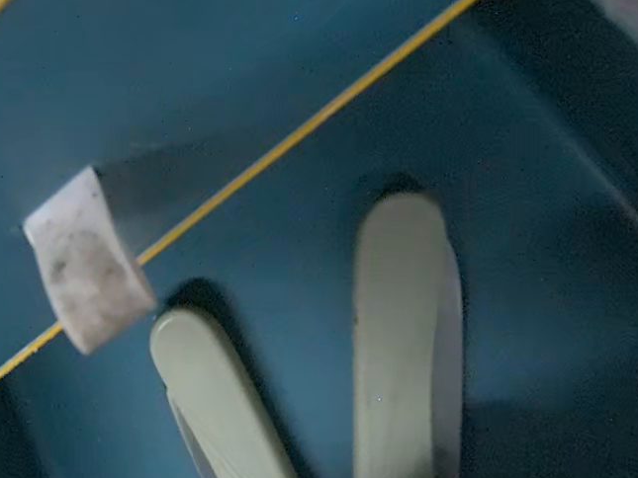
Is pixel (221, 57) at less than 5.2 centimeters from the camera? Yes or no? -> No
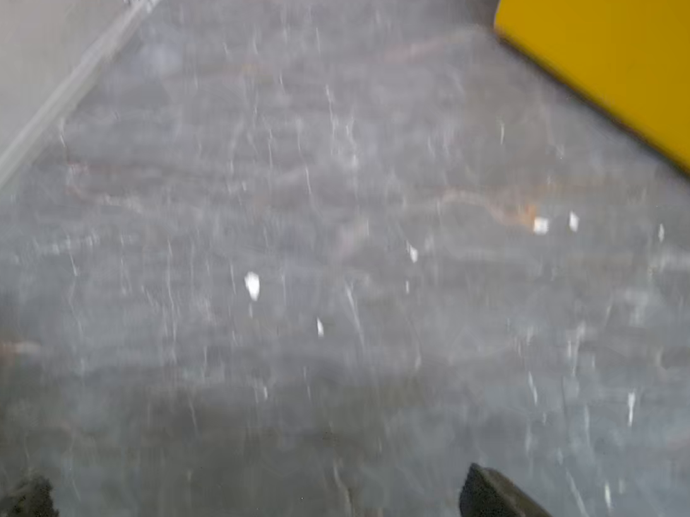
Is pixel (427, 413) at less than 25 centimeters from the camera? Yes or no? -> Yes
